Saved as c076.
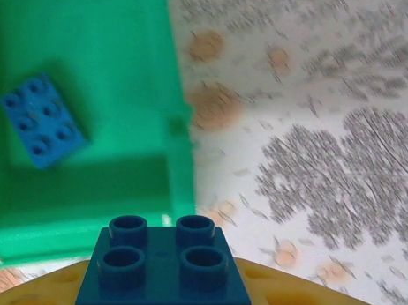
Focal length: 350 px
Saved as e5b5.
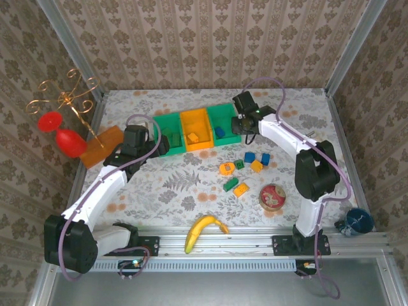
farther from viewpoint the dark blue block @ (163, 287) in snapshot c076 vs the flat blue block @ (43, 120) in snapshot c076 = The flat blue block
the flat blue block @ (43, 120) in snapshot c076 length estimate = 5.0 cm
